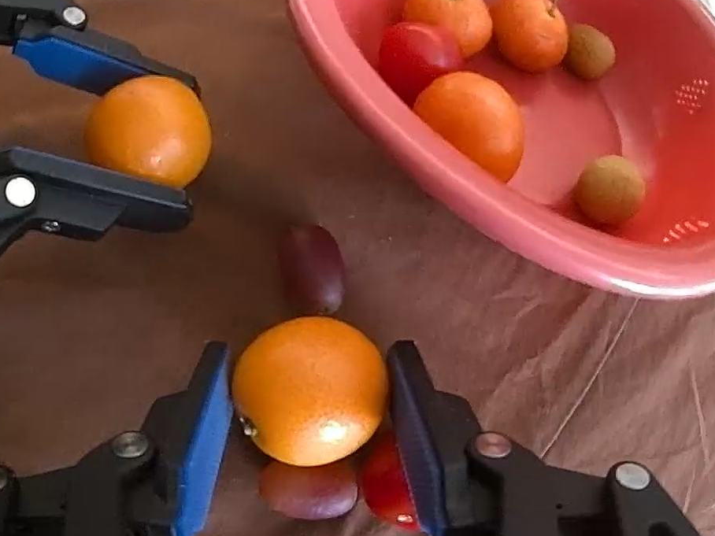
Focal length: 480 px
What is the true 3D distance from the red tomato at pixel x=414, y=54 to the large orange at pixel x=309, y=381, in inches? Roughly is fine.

Best guess: 4 inches.

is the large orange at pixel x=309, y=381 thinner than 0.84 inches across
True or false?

false

